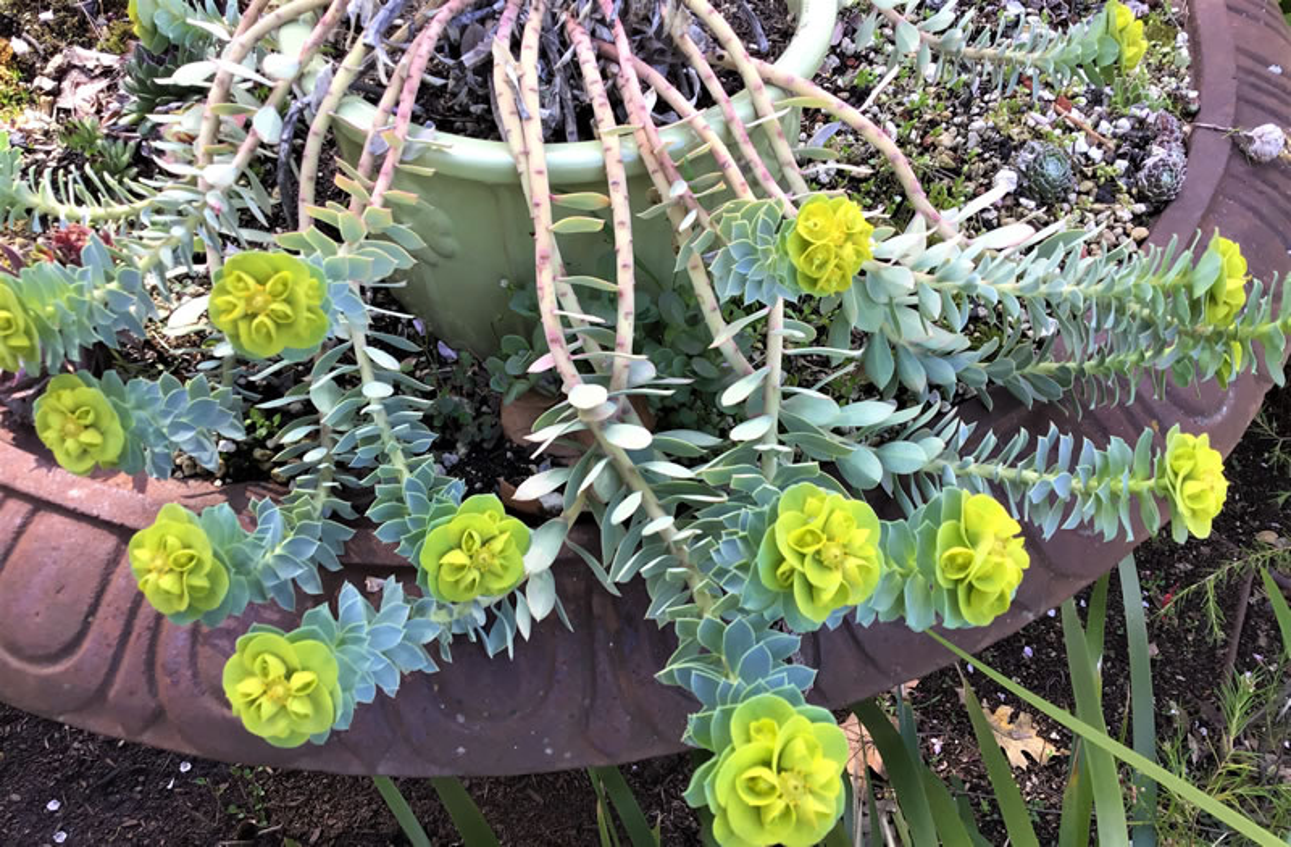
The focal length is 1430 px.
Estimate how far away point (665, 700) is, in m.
0.691
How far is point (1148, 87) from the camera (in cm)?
92.4
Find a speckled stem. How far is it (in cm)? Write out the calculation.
Location: (741, 194)
Edges: (638, 58), (773, 475)
Size in pixels = √((773 − 638)² + (475 − 58)²) = 438 px
Actual size ≈ 20.2 cm
Distance = focal length × actual size ÷ size in pixels = 1430 × 20.2 ÷ 438 = 65.9 cm
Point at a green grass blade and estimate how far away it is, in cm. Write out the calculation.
Location: (1094, 718)
Edges: (1069, 602), (1117, 841)
Size in pixels = √((1117 − 1069)² + (841 − 602)²) = 244 px
Actual size ≈ 13.2 cm
Distance = focal length × actual size ÷ size in pixels = 1430 × 13.2 ÷ 244 = 77.4 cm
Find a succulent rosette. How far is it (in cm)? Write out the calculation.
Location: (817, 555)
Edges: (785, 617), (848, 497)
Size in pixels = √((848 − 785)² + (617 − 497)²) = 136 px
Actual size ≈ 5.3 cm
Distance = focal length × actual size ÷ size in pixels = 1430 × 5.3 ÷ 136 = 55.7 cm
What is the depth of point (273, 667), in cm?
55.4
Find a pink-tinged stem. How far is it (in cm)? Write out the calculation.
Location: (617, 199)
Edges: (572, 15), (626, 386)
Size in pixels = √((626 − 572)² + (386 − 15)²) = 375 px
Actual size ≈ 17.3 cm
Distance = focal length × actual size ÷ size in pixels = 1430 × 17.3 ÷ 375 = 66.0 cm
